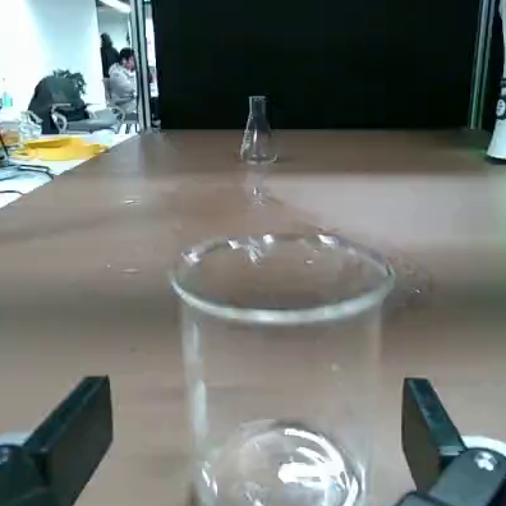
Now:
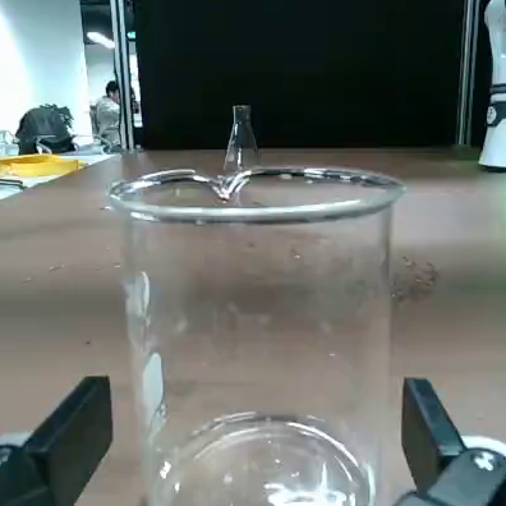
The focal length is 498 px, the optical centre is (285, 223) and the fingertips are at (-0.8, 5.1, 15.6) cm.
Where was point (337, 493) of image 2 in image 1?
[336, 485]
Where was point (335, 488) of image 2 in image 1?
[334, 481]
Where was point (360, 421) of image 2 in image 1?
[357, 431]
